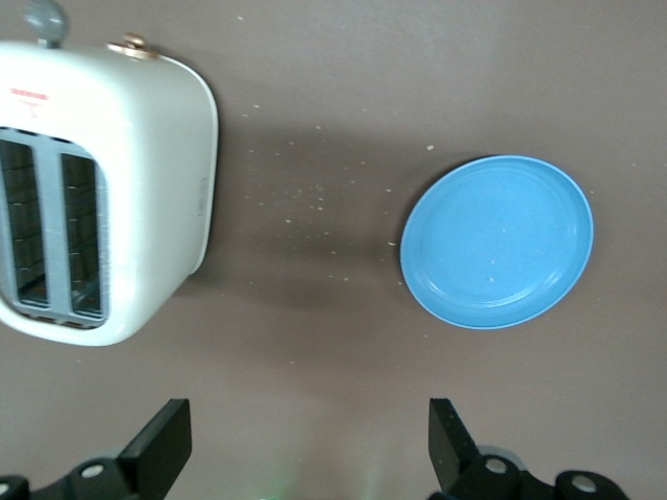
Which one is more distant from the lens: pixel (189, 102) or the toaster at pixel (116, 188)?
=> pixel (189, 102)
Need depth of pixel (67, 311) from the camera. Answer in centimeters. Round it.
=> 32 centimeters
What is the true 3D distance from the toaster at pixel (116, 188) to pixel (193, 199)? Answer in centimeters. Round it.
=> 10 centimeters
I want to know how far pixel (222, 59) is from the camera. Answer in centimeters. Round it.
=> 38 centimeters
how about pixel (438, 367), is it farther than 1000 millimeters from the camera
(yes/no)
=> no
